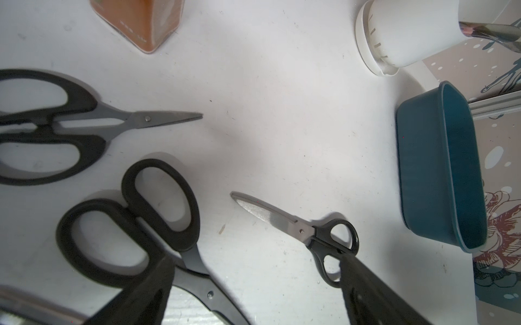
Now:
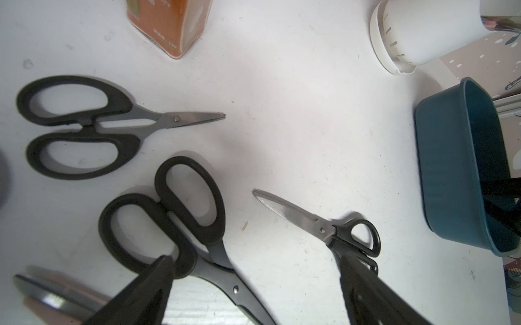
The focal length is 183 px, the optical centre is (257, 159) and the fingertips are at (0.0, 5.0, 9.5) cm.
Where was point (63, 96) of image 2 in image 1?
[14, 92]
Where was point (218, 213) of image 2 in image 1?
[192, 218]
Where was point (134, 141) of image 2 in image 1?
[98, 142]
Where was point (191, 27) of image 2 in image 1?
[163, 20]
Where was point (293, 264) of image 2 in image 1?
[271, 266]
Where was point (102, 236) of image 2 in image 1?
[60, 246]
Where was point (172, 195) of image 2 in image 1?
[141, 201]
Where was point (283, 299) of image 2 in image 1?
[260, 301]
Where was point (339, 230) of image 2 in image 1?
[318, 230]
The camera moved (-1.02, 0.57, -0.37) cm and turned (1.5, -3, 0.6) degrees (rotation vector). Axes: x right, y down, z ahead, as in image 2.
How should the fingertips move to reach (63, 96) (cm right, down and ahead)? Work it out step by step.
Match in image 1: (14, 92)
Lens distortion: small
Corrected for the turn = (14, 92) rotated by (-1.5, 3, -0.6) degrees = (40, 104)
Shift in x = 40 − 63 = -23 px
Pixels from centre = 40 − 257 = -217 px
Depth = (focal length × move right − pixels from centre × move ahead) ÷ shift = (183 × (-1.02) − (-217) × (-0.37)) ÷ (-23) = (-186.66 − 80.29) ÷ (-23) = -266.95 ÷ (-23) = 11.6 cm
Right of the camera ≈ -12.3 cm
Down from the camera ≈ -3.8 cm
From the fingertips = (right, down, depth) − fingertips = (-12.3, -3.8, 11.6) − (0.0, 5.0, 9.5) = (-12.3, -8.8, 2.1) cm
Is that point where the fingertips would close? no
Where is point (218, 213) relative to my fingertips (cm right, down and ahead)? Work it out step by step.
Match in image 1: (192, 218)
Lens distortion: small
Corrected for the turn = (192, 218) rotated by (-1.5, 3, -0.6) degrees = (203, 223)
Shift in x = 203 − 218 = -15 px
Pixels from centre = 203 − 257 = -54 px
Depth = (focal length × move right − pixels from centre × move ahead) ÷ shift = (183 × (-1.02) − (-54) × (-0.37)) ÷ (-15) = (-186.66 − 19.98) ÷ (-15) = -206.64 ÷ (-15) = 13.8 cm
Right of the camera ≈ -3.0 cm
Down from the camera ≈ 3.9 cm
From the fingertips = (right, down, depth) − fingertips = (-3.0, 3.9, 13.8) − (0.0, 5.0, 9.5) = (-3.0, -1.1, 4.3) cm
Is that point where the fingertips would close? no
